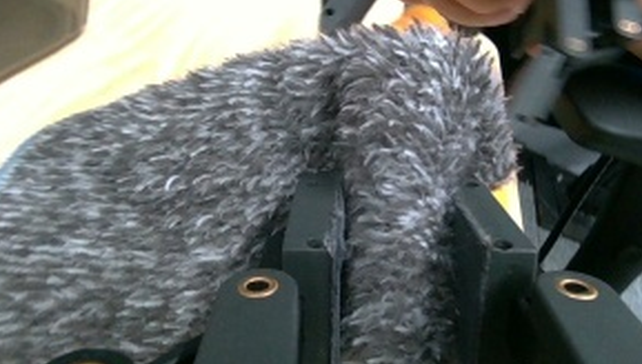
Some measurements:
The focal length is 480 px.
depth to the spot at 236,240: 10.5 centimeters
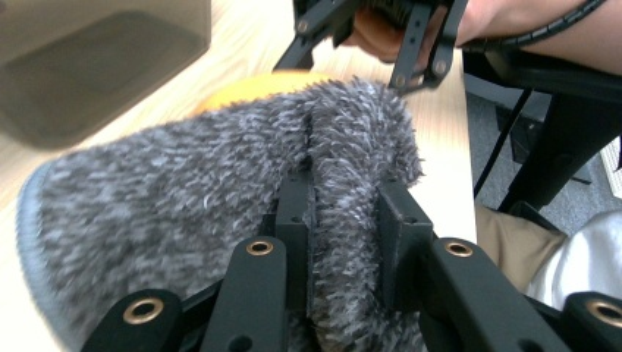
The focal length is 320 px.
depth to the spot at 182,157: 9.5 centimeters
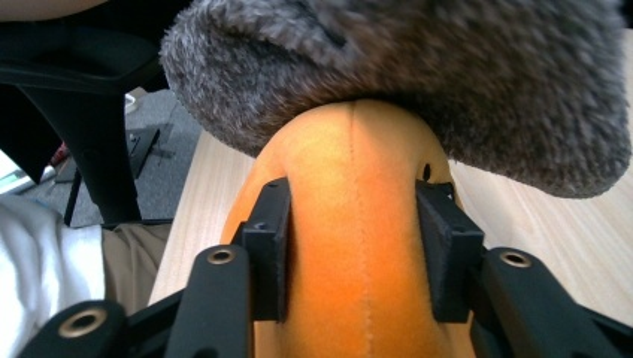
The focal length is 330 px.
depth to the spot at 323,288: 7.3 centimeters
